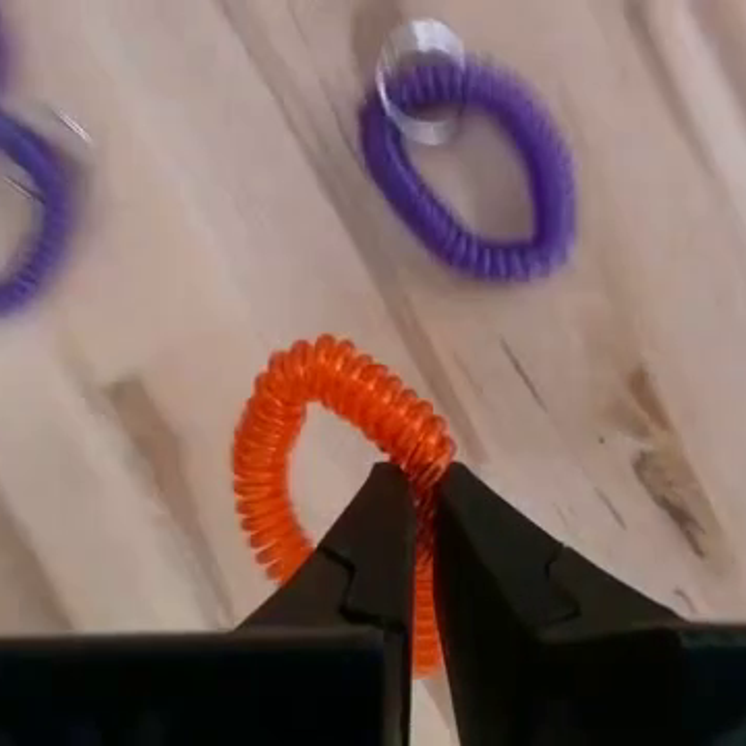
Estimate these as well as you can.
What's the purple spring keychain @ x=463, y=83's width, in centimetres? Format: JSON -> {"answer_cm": 4.2}
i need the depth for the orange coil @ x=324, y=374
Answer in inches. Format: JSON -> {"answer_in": 4.5}
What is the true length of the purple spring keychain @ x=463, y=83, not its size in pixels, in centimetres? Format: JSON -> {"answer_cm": 6.9}
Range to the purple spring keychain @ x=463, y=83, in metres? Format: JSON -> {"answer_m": 0.162}
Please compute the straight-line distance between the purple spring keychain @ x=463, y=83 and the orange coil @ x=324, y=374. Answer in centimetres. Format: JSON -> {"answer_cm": 9.1}
